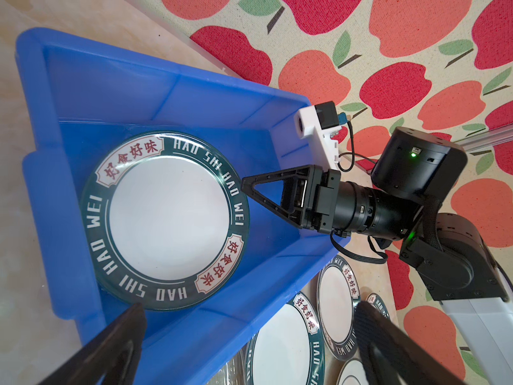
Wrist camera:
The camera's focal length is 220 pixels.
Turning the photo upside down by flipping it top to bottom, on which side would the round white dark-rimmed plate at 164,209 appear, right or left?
left
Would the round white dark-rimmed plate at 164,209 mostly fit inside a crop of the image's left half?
yes
